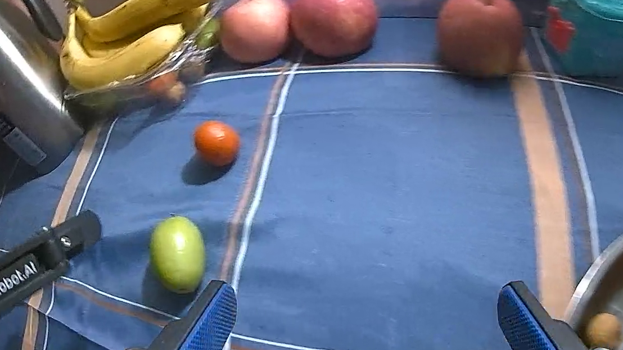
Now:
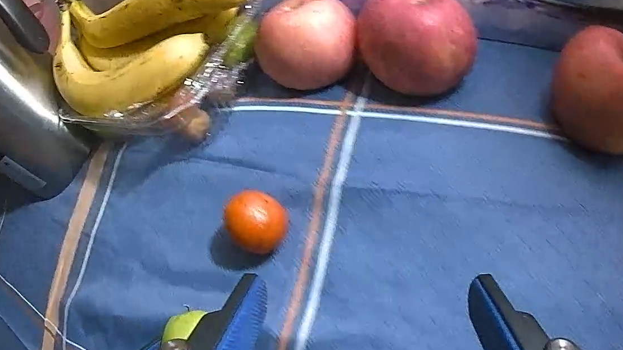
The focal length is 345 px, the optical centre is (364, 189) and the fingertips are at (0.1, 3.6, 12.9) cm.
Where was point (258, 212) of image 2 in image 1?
[216, 132]
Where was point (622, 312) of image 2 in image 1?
[516, 185]
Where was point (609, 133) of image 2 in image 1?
[481, 57]
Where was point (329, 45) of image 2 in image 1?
[271, 26]
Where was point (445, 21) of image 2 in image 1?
[351, 0]
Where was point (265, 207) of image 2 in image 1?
[222, 129]
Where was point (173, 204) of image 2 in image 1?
[155, 151]
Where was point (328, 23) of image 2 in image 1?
[270, 13]
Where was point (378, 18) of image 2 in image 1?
[303, 3]
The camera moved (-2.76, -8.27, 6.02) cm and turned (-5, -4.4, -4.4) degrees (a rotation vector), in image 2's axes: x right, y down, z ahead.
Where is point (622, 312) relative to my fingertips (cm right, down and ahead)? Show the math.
Match in image 1: (516, 185)
Lens distortion: too large to triangulate
Depth: about 14.8 cm
Right of the camera: about 14.8 cm
Down from the camera: about 7.0 cm
Offset = (right, down, depth) - fingertips = (14.8, 7.0, 14.8) - (0.1, 3.6, 12.9) = (14.7, 3.4, 1.9) cm
Is that point where the fingertips would close? no
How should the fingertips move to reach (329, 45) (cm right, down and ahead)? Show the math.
Match in image 1: (271, 26)
Lens distortion: too large to triangulate
Depth: about 20.7 cm
Right of the camera: about -2.2 cm
Down from the camera: about -9.3 cm
Offset = (right, down, depth) - fingertips = (-2.2, -9.3, 20.7) - (0.1, 3.6, 12.9) = (-2.3, -12.9, 7.8) cm
Is that point where the fingertips would close? no
